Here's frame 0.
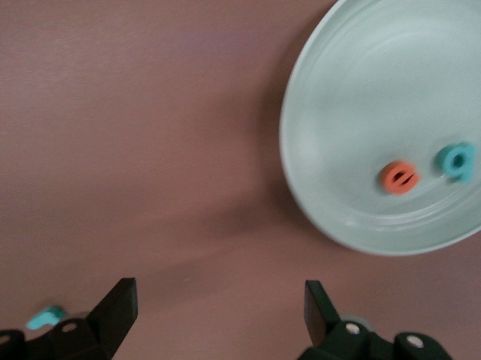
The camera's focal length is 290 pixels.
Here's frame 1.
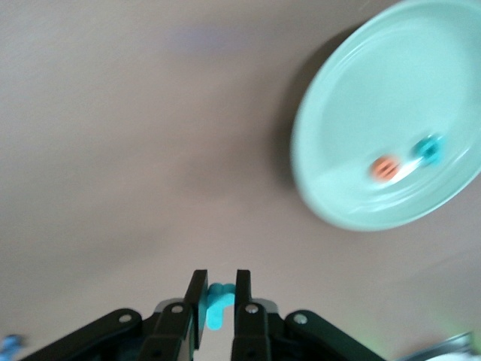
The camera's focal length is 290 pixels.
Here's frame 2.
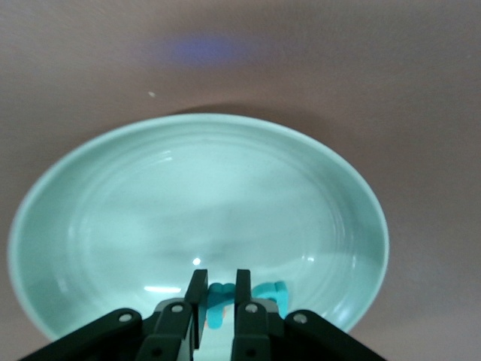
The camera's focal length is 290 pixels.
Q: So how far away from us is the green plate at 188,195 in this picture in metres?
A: It's 0.156 m away.
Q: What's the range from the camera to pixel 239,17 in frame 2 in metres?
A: Pixel 239,17 in frame 2 sits about 0.120 m away.
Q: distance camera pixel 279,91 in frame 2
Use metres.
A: The camera is 0.136 m from pixel 279,91 in frame 2.
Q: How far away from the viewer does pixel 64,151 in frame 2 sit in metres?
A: Its depth is about 0.142 m.
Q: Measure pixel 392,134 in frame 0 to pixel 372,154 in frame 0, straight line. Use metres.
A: About 0.021 m, straight-line.
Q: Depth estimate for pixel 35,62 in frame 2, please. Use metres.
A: It's roughly 0.122 m from the lens.
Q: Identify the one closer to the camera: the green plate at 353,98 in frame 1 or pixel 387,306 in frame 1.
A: Should be the green plate at 353,98 in frame 1.
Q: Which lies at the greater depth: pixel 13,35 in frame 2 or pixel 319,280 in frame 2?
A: The farther one is pixel 319,280 in frame 2.
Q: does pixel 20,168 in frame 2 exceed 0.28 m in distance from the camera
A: Nope.
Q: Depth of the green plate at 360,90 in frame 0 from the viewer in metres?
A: That's 0.201 m.
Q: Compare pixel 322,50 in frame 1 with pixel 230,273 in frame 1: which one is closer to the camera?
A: Pretty sure it's pixel 322,50 in frame 1.
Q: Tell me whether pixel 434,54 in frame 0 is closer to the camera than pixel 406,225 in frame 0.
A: Yep.
